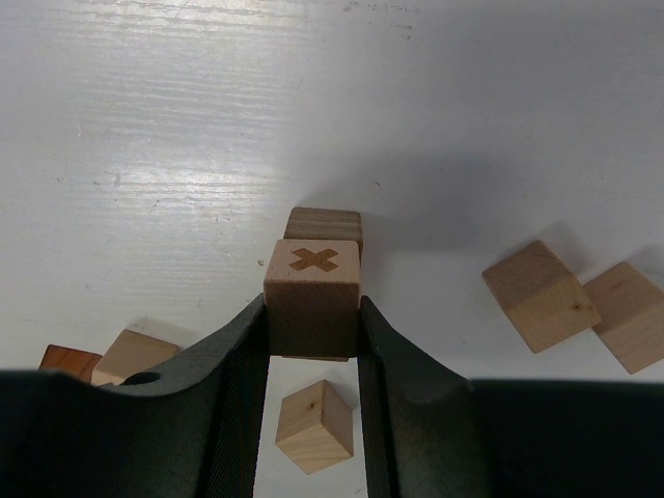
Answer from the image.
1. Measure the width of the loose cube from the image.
approx. 1.8 inches
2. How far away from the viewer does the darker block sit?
approx. 6.5 inches
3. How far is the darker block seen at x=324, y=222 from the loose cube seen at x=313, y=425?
approx. 4.0 inches
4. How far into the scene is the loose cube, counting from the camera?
approx. 7.8 inches
